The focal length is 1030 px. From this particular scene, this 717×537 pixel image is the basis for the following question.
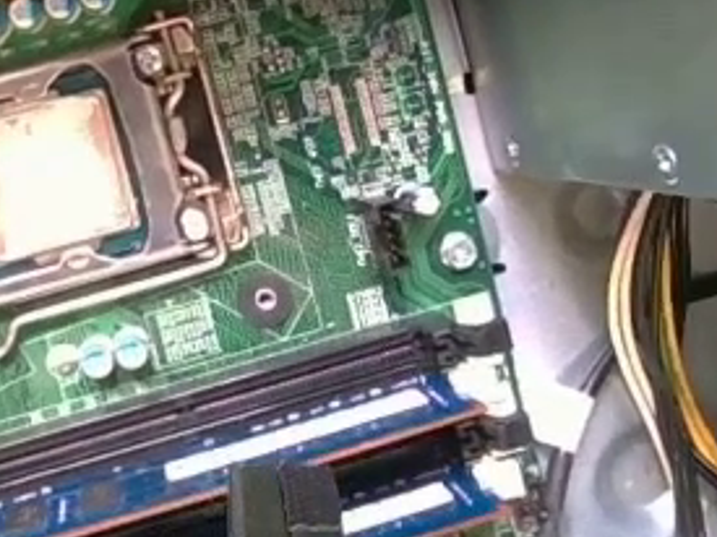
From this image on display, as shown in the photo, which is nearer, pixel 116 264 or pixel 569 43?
pixel 569 43

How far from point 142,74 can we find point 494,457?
108 mm

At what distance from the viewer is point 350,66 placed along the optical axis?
0.221 meters

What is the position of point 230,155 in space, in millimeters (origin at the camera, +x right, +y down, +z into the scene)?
(-27, -24, 217)

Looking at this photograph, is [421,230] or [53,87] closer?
[53,87]

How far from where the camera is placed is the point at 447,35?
0.758ft

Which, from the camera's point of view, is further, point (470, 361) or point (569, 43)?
point (470, 361)

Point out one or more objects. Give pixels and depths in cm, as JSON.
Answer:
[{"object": "processor socket", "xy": [50, 194], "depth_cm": 20.4}]

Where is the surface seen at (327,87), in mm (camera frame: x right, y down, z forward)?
(-7, -39, 221)

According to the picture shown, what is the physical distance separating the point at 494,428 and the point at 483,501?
0.016 m

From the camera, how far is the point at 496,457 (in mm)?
223

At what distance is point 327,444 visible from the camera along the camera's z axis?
0.203m

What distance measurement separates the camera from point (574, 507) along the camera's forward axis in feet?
0.848

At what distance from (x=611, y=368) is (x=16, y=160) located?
0.143 m

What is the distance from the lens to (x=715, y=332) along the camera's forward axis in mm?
260

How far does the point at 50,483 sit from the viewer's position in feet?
0.683

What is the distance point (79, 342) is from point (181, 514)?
0.042m

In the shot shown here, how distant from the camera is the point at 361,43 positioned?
22.1 centimetres
